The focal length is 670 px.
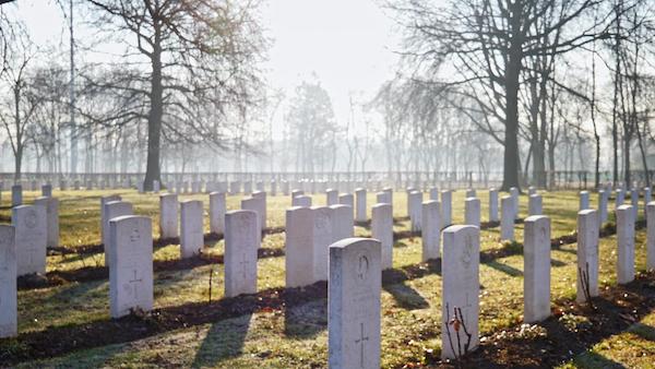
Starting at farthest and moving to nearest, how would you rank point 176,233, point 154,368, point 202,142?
point 202,142 → point 176,233 → point 154,368

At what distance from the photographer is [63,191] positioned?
3512 cm

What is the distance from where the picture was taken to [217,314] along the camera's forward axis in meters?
8.27

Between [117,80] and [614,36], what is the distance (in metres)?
20.6

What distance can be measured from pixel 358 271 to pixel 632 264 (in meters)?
6.94

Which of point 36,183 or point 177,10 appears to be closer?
point 177,10

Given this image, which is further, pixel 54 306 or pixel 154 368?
pixel 54 306

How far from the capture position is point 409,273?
442 inches

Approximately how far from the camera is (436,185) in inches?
1876

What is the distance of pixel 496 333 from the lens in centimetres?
748

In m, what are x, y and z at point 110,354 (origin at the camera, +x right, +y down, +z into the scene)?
(-2.13, 1.67, 6.58)

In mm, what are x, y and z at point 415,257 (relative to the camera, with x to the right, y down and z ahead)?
(1718, 1419, 13078)

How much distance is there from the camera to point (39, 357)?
21.3 ft

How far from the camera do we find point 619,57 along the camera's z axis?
24031 mm

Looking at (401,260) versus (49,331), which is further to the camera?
(401,260)

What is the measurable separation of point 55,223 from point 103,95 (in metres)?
19.0

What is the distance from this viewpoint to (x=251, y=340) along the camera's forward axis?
7168 mm

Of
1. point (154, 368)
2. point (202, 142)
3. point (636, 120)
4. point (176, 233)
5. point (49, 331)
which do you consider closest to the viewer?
point (154, 368)

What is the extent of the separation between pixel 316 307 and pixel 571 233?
9697 mm

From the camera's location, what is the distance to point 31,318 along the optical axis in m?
7.98

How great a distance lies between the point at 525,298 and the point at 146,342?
433 cm

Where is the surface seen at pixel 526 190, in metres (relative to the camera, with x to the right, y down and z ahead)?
(10.40, 0.31, 34.94)

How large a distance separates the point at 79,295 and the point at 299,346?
395cm
